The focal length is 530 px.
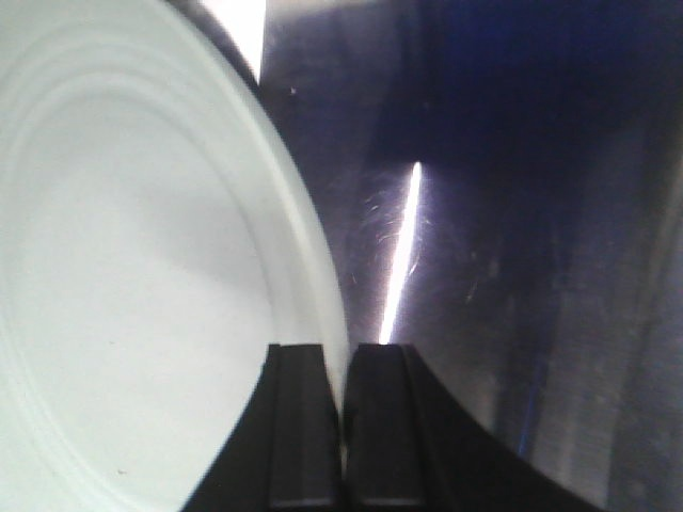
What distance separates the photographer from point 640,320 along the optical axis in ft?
0.611

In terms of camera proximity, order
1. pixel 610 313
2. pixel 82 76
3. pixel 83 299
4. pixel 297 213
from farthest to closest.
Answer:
pixel 610 313 > pixel 83 299 > pixel 82 76 > pixel 297 213

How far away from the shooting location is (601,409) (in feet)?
0.788

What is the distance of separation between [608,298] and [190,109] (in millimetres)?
154

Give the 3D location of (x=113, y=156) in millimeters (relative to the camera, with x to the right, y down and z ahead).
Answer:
(-63, -23, 147)

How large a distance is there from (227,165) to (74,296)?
77 millimetres

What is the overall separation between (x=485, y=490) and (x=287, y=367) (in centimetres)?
4.5

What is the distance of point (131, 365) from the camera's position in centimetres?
16.1

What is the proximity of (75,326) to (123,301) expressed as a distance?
0.078 ft

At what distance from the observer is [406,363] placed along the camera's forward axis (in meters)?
0.098

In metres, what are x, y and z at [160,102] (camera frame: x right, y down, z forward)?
(-0.045, -0.034, 0.132)

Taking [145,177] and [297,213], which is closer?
[297,213]

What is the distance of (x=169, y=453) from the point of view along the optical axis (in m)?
0.158

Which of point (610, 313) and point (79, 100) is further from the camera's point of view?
point (610, 313)

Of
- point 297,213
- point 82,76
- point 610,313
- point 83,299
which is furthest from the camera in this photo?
point 610,313

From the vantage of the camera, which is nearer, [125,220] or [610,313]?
[125,220]

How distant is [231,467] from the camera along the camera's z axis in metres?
0.073

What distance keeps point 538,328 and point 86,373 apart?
0.159 metres

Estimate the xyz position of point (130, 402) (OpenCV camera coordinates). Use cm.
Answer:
(-6.4, 5.0, 16.3)

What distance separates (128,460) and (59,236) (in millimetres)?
73

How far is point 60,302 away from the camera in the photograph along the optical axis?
17.0 centimetres

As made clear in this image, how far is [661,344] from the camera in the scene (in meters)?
0.197

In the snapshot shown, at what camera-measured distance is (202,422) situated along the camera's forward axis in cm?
15.2
